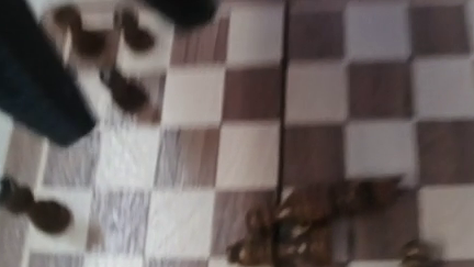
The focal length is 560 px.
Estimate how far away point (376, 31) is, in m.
0.263
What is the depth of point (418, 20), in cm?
26.1
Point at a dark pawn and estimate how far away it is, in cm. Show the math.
Position in the image: (130, 95)
Opposite edges: (112, 97), (134, 79)
Size in the image = sqrt((134 - 112)**2 + (97 - 79)**2) = 28 px
True size ~ 1.4 cm
Distance = focal length * true size / size in the image = 560 * 1.4 / 28 = 28.0 cm
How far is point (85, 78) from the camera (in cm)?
28.7
